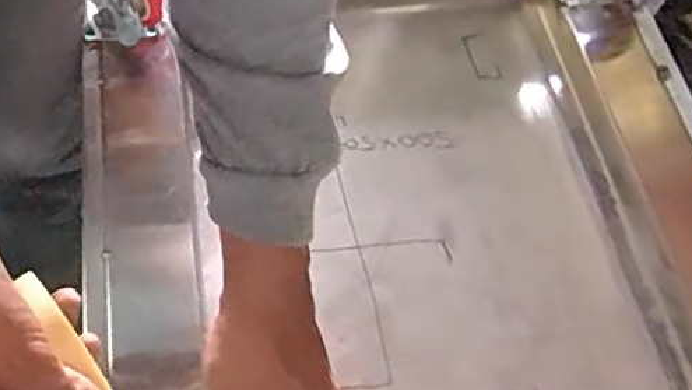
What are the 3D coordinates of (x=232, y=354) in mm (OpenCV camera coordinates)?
(-59, 82, 399)

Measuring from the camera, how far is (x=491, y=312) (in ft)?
1.997

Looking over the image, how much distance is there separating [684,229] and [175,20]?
42.5cm

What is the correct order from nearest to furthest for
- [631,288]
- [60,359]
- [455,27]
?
[60,359], [631,288], [455,27]

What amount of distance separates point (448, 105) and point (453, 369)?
23.8cm

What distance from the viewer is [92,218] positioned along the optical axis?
1.888 feet

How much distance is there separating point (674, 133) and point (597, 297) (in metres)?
0.151

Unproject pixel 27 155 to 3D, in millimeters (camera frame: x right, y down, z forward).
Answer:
(-292, -36, 677)

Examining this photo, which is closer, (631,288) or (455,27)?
(631,288)

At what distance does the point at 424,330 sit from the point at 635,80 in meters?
0.289

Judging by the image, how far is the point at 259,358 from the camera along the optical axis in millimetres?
396

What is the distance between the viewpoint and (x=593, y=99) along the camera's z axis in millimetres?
711

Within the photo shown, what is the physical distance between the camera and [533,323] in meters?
0.605

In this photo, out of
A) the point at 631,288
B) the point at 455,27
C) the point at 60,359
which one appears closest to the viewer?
the point at 60,359

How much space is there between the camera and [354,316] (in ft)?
1.973

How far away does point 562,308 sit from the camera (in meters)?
0.620

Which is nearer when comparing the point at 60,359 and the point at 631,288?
the point at 60,359

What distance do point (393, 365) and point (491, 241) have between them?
0.423 ft

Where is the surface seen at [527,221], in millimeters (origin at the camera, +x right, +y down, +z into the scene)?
(137, 20, 653)

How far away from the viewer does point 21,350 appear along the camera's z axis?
1.190 feet

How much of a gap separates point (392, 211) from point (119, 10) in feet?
0.893

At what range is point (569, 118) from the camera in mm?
707
